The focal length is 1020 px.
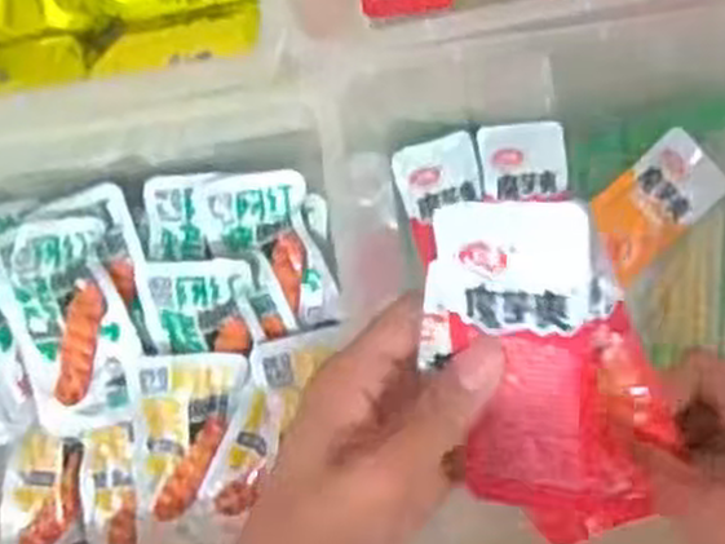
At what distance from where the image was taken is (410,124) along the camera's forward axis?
0.614 metres

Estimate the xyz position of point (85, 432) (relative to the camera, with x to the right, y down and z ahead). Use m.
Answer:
(-0.167, 0.097, 0.693)

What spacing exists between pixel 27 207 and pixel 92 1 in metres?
0.161

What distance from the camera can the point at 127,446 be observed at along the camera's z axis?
2.267ft

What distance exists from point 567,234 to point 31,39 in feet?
1.212

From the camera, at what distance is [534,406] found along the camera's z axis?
368 mm

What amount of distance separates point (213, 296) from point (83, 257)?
0.270ft

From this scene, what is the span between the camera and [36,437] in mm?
698

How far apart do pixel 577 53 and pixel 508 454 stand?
31.2cm

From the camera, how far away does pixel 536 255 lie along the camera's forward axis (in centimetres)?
34.6

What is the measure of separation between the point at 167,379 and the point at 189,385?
0.54 inches

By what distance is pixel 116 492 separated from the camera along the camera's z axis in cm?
69.6

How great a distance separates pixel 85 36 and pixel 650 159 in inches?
13.37

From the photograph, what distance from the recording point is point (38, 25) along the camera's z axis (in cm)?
59.1

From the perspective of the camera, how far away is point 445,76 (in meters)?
0.611

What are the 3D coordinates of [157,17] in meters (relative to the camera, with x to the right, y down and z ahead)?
(-0.113, -0.145, 0.598)

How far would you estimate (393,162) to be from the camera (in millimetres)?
616

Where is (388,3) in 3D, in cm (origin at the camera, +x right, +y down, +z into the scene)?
(1.6, -15.8, 59.6)
